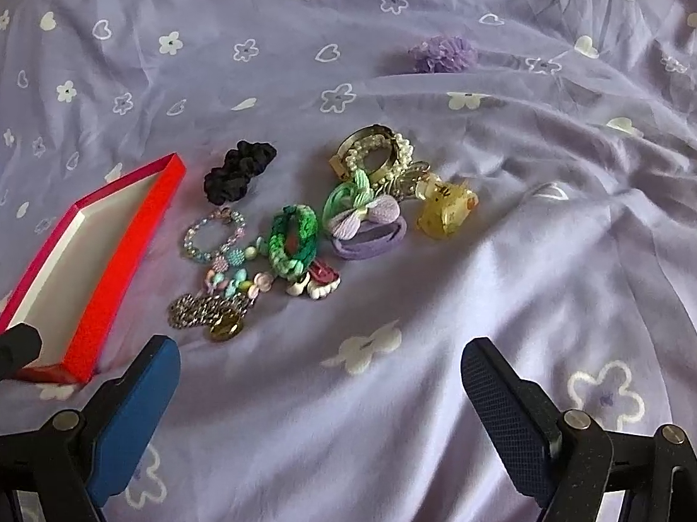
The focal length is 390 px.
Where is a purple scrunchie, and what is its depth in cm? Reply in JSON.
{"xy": [374, 239], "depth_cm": 24.5}
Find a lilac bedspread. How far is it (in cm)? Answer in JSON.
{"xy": [322, 470], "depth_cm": 14.9}
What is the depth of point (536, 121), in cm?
27.1
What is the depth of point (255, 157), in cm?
35.6
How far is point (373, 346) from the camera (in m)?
0.173
